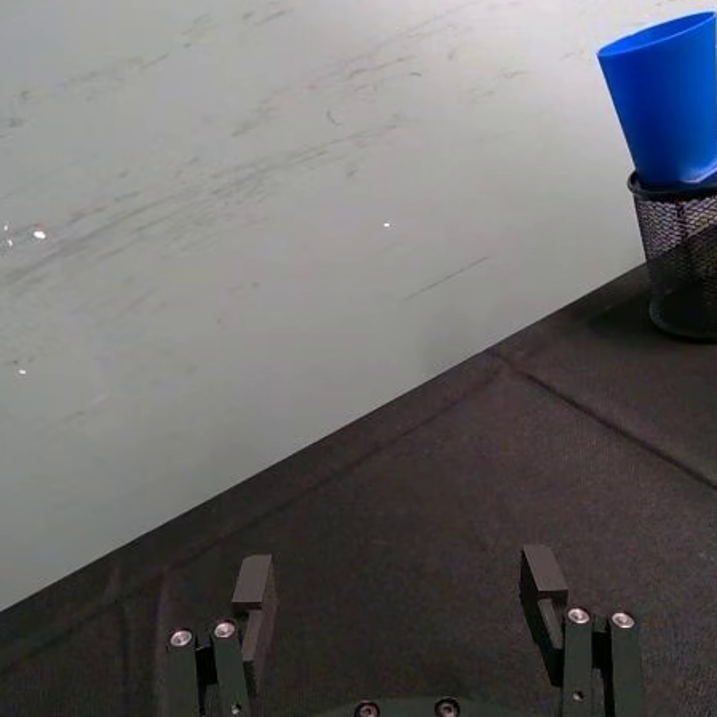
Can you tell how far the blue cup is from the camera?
About 0.332 m
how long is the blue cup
About 0.096 m
